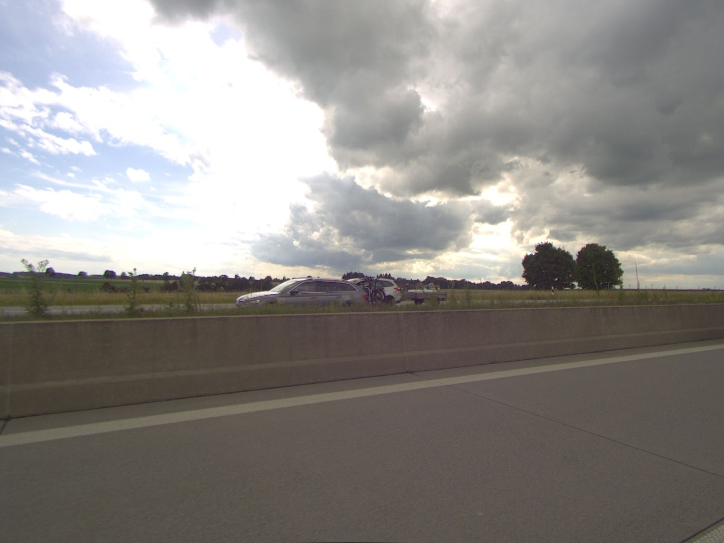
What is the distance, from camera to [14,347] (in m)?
4.45

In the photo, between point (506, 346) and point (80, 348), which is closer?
point (80, 348)

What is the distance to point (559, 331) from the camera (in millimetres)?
9083

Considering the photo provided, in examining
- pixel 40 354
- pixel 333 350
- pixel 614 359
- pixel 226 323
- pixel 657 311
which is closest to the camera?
pixel 40 354

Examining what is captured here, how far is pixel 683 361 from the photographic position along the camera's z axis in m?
8.21

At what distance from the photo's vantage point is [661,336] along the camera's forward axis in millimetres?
11090

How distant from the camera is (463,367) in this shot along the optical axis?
280 inches

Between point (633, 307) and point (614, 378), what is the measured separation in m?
4.88

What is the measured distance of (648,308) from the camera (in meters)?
11.0

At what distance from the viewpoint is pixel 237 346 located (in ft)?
18.7

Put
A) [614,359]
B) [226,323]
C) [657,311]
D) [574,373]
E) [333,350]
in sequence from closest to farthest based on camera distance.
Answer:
[226,323] < [333,350] < [574,373] < [614,359] < [657,311]

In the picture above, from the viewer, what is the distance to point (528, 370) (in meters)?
6.99

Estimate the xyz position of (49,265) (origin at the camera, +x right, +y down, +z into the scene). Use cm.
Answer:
(-442, -8, 620)

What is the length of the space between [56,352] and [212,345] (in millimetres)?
1622

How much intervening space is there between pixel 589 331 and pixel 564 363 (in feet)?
8.01

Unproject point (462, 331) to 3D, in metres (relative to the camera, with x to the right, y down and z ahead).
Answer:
(1.73, 0.99, 7.73)

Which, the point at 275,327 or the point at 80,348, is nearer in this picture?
the point at 80,348

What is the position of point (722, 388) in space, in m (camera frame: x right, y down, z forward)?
(4.95, 1.54, 6.21)

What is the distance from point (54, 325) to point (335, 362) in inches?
135

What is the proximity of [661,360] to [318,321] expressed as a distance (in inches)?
253

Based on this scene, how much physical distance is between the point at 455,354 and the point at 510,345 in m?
1.38

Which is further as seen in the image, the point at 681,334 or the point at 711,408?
the point at 681,334

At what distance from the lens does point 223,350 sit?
18.2ft
